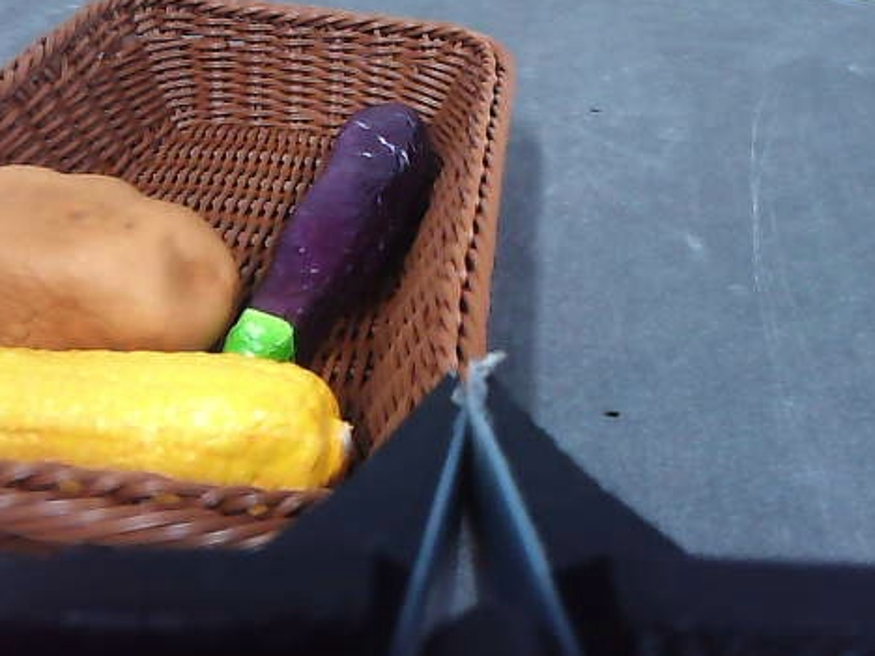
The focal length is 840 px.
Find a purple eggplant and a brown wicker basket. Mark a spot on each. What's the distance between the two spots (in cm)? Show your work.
Purple eggplant: at (354, 223), depth ≈ 29.4 cm
Brown wicker basket: at (208, 99), depth ≈ 40.6 cm
Offset across the image ≈ 10.5 cm
Depth offset = 40.6 - 29.4 = 11.2 cm
Total distance = √(offset across the image² + depth offset²) = √(10.5² + 11.2²) = 15.4 cm
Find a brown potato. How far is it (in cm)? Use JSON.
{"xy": [34, 255], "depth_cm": 22.8}
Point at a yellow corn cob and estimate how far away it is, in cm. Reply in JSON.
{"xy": [195, 417], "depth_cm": 20.7}
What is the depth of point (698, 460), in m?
0.28
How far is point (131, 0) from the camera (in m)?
0.39
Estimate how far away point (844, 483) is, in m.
0.28
